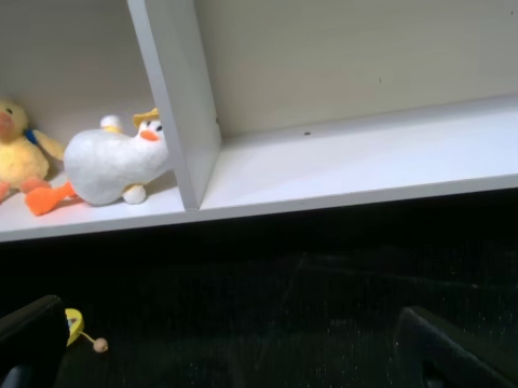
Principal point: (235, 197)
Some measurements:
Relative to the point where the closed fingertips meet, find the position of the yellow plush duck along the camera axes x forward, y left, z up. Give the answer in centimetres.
(32.4, 26.3, 6.8)
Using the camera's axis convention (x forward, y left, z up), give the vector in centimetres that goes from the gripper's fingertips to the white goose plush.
(23.7, 11.4, 6.4)
